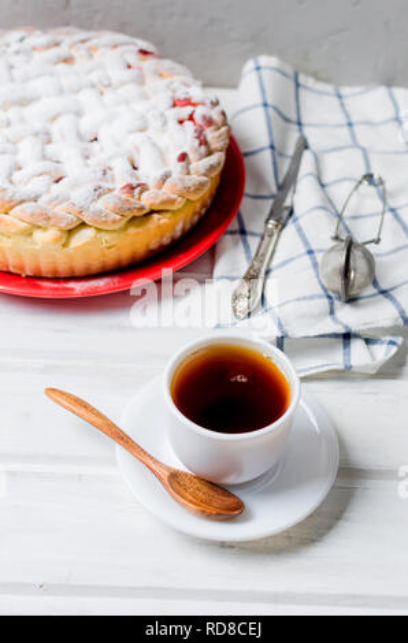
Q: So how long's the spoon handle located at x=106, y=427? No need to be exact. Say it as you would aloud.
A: ten centimetres
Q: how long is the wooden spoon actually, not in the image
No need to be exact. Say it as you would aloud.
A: fourteen centimetres
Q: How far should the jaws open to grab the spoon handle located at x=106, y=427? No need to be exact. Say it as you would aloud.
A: one centimetre
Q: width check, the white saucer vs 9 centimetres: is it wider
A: yes
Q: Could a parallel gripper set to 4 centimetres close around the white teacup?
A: no
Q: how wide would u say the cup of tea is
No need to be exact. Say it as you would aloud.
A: eight centimetres
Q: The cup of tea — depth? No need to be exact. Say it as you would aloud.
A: sixty-seven centimetres
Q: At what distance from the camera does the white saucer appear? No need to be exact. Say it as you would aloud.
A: sixty-eight centimetres
